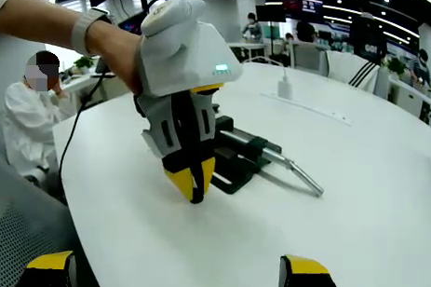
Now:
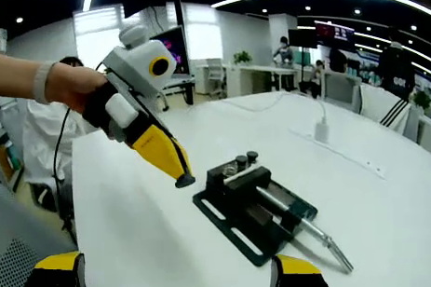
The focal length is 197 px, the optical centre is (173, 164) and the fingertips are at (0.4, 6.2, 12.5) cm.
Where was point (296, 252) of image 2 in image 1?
[266, 183]
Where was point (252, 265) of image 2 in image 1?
[223, 192]
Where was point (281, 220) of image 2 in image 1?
[246, 154]
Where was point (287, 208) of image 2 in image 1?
[247, 141]
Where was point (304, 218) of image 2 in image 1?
[266, 148]
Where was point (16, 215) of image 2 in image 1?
[12, 182]
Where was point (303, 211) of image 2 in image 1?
[262, 143]
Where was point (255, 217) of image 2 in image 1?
[221, 153]
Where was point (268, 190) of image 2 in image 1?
[232, 133]
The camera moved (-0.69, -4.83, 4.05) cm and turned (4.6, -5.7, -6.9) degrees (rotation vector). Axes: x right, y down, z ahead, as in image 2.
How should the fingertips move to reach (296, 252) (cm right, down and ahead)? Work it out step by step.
Same point in image 1: (266, 183)
Lens distortion: too large to triangulate
Estimated depth ≈ 18.9 cm
Right of the camera ≈ 15.0 cm
Down from the camera ≈ 10.8 cm
Offset = (right, down, depth) - fingertips = (15.0, 10.8, 18.9) - (0.4, 6.2, 12.5) = (14.6, 4.6, 6.4) cm
Between the fingers? no
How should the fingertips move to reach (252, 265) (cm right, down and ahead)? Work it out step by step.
Same point in image 1: (223, 192)
Lens distortion: too large to triangulate
Estimated depth ≈ 19.0 cm
Right of the camera ≈ 9.0 cm
Down from the camera ≈ 11.4 cm
Offset = (right, down, depth) - fingertips = (9.0, 11.4, 19.0) - (0.4, 6.2, 12.5) = (8.6, 5.2, 6.5) cm
Between the fingers? no
